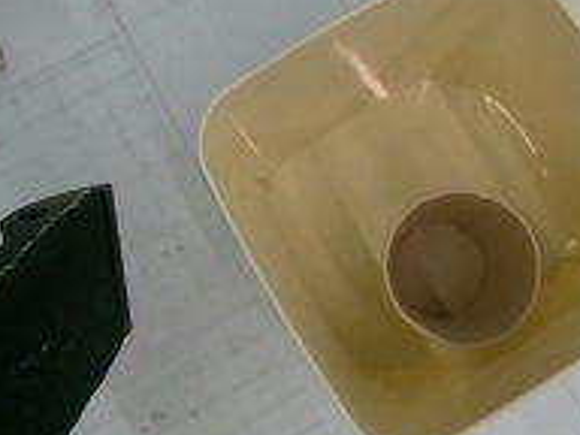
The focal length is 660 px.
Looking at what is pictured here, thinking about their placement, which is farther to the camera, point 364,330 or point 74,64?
point 74,64

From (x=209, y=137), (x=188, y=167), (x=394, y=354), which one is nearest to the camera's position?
(x=209, y=137)

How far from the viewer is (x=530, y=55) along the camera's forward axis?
0.297 meters

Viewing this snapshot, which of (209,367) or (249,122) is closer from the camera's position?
(249,122)

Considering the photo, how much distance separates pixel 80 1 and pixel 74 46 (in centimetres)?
3.0

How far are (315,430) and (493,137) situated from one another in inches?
7.79

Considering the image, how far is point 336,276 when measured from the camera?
1.250 ft

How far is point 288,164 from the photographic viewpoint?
0.389m

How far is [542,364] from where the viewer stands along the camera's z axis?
246 millimetres

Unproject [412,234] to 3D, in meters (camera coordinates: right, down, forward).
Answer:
(0.071, 0.009, 0.373)

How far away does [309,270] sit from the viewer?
381 millimetres

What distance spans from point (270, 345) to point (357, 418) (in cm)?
14.6

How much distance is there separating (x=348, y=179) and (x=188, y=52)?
12.6cm

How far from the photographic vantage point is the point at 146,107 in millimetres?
404

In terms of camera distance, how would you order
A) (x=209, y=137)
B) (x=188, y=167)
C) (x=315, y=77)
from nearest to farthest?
(x=209, y=137)
(x=315, y=77)
(x=188, y=167)

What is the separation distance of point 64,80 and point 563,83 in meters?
0.290

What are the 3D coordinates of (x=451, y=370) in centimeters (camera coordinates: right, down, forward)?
(8.7, 8.2, 35.0)

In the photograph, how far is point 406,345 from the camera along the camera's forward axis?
373mm

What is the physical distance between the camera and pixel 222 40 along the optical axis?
0.404 m

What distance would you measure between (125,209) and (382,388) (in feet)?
0.591

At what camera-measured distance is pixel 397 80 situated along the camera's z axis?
14.20 inches

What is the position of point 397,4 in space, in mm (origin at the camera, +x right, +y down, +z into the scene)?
(44, -87, 260)

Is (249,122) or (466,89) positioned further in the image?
(466,89)
